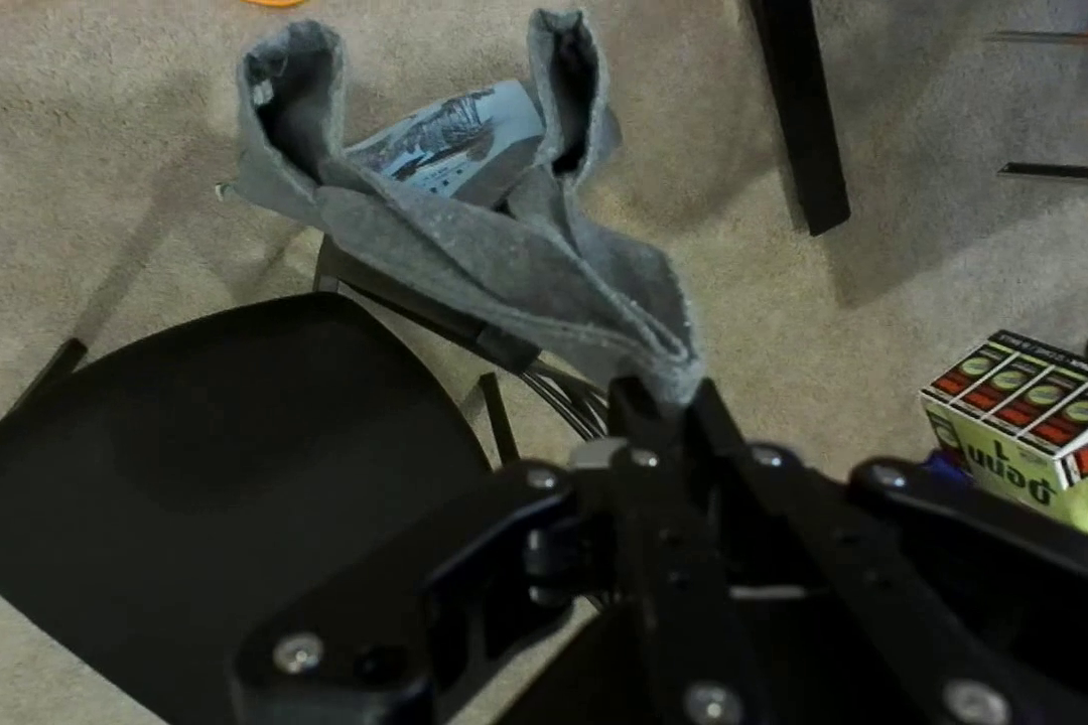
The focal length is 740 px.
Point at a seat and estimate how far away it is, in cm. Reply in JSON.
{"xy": [210, 469], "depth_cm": 68.4}
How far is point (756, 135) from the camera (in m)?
1.232
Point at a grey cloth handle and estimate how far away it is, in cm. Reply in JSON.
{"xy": [572, 285], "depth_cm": 16.0}
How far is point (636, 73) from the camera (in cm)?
114.3
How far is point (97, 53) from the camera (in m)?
0.940
